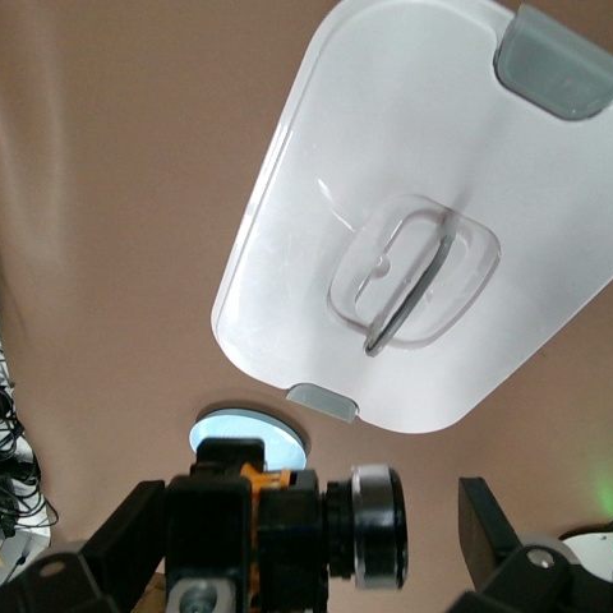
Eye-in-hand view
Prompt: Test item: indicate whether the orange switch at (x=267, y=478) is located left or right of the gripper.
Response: left

